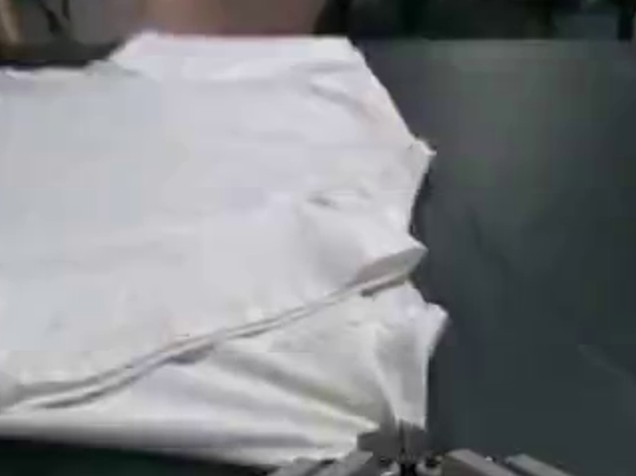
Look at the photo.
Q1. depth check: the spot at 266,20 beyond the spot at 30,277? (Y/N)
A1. Y

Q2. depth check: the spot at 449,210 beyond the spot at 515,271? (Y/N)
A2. Y

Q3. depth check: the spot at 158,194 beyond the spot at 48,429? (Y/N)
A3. Y

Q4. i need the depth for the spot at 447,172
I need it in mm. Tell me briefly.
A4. The spot at 447,172 sits 379 millimeters from the camera.

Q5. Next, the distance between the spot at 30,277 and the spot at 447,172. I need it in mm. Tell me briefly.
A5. The spot at 30,277 and the spot at 447,172 are 226 millimeters apart.

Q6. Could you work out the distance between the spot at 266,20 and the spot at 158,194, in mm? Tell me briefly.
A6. The real-world distance between the spot at 266,20 and the spot at 158,194 is approximately 3401 millimeters.

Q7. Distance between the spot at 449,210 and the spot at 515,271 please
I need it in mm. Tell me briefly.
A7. Straight-line distance, the spot at 449,210 to the spot at 515,271: 62 millimeters.

